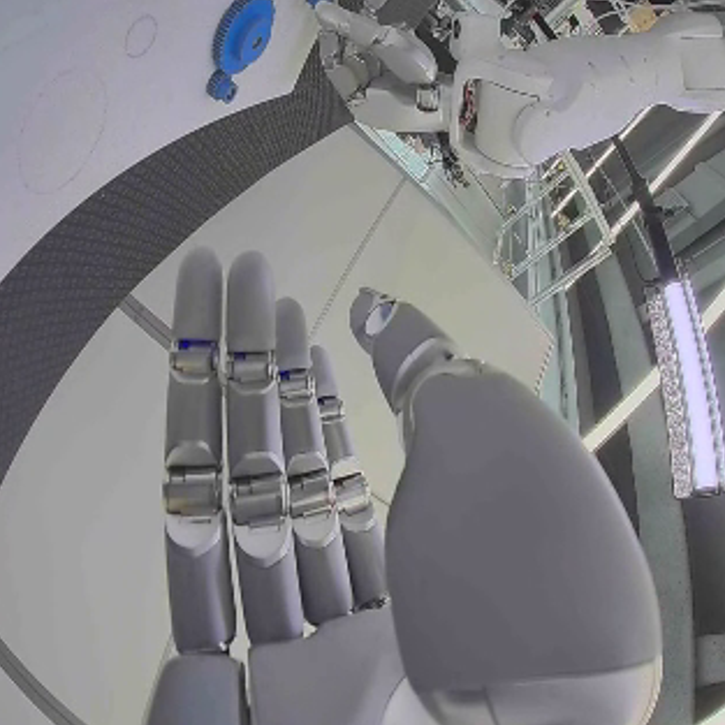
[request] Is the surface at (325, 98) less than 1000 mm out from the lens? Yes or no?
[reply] yes
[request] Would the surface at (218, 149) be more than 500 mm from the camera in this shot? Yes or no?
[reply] no
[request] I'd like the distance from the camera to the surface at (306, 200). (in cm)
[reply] 139.9 cm
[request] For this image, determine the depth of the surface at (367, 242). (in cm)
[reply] 143.2 cm
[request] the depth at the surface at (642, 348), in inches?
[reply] 78.2 in
